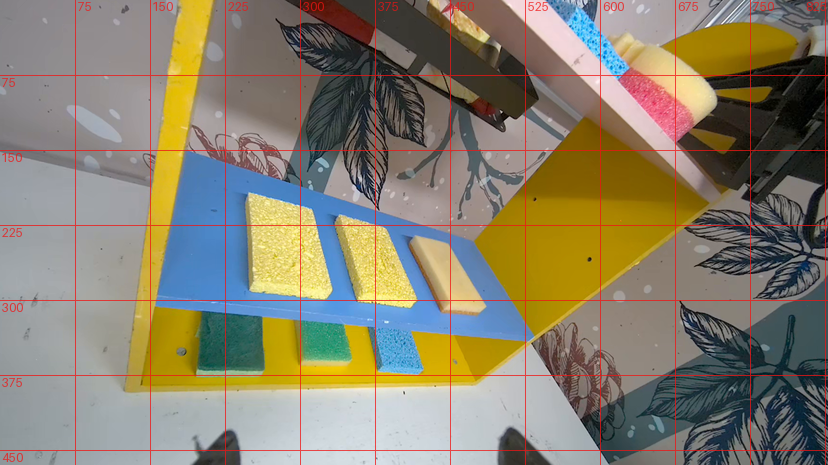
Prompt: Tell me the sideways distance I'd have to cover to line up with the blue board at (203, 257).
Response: 14.4 cm left

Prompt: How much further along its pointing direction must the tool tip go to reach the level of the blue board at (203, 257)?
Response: 19.2 cm

